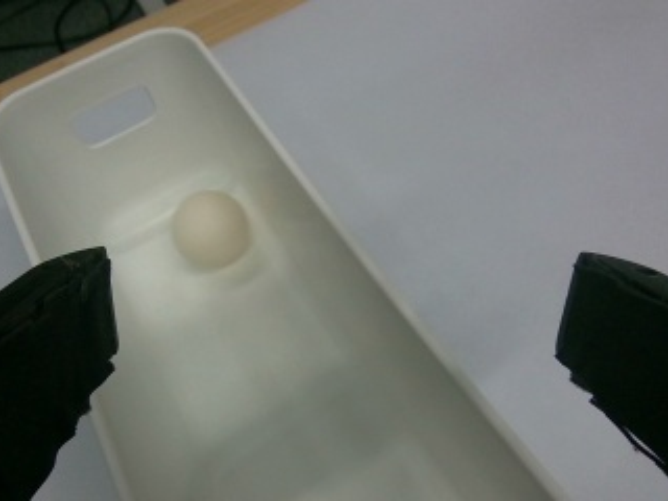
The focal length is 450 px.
Q: From the camera's point of view, is the point at (581, 57) more than 14 cm away?
A: yes
Q: How much is the distance from the point at (159, 161) to the point at (581, 57) in cm? Roughly is fine.
A: 28 cm
Q: Depth of the point at (437, 174) from the viewer in cm? Roughly is fine.
A: 27 cm
Q: Check if the point at (111, 197) is closer to camera than the point at (616, 389).
A: no
Q: how far away is the point at (161, 295) from the camera in this shot
Give it in cm. Roughly is fine.
A: 24 cm
Q: distance the point at (161, 295) and the point at (111, 197)
Give it in cm. Roughly is fine.
A: 6 cm
Q: what depth is the point at (201, 241) at
Give it in cm. Roughly is fine.
A: 24 cm
